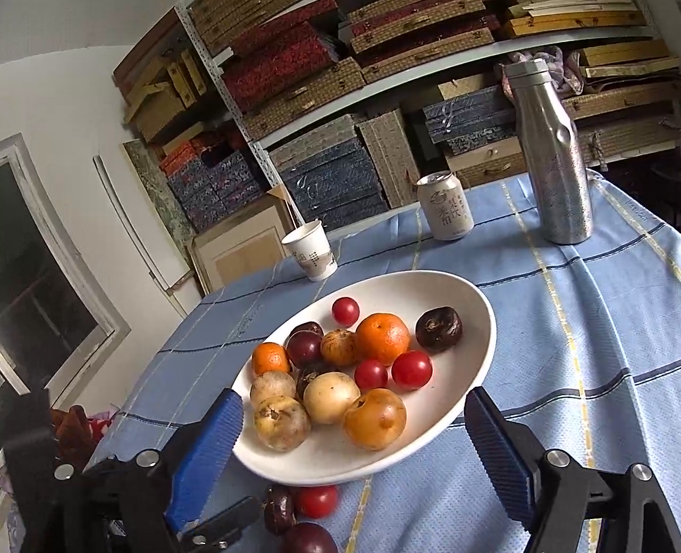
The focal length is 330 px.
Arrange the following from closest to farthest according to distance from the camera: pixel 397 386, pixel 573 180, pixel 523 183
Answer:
pixel 397 386
pixel 573 180
pixel 523 183

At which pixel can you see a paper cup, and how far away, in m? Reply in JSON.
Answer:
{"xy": [311, 251], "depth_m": 0.518}

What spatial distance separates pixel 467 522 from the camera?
13.9 centimetres

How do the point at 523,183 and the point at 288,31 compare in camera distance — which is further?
the point at 288,31

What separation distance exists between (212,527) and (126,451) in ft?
1.20

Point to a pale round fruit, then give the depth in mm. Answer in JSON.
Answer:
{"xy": [331, 397], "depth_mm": 234}

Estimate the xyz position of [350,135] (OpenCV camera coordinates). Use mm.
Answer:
(34, -582, 1265)

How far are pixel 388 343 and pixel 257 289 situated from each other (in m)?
0.44

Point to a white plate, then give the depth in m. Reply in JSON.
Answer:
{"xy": [331, 465], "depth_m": 0.206}

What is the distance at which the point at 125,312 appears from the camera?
4.183 feet

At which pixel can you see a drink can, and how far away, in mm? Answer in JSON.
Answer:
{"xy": [448, 206], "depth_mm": 417}

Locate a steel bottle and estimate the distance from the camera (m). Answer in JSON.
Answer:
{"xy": [555, 155], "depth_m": 0.272}

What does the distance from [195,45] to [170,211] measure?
891 millimetres

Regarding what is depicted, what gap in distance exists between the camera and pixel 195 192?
1.60 m

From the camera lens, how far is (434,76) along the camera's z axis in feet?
3.70

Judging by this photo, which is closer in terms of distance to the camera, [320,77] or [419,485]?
[419,485]

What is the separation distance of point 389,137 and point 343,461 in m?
1.26

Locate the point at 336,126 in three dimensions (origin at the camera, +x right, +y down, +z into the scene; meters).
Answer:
(-0.020, -0.621, 1.257)

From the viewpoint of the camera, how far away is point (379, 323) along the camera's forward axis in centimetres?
26.9

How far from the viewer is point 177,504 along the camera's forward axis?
0.06m

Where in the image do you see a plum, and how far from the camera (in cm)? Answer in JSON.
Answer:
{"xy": [308, 550], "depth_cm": 13.8}

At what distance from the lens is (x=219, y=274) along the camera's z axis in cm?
157.7

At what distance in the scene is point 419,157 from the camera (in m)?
1.32
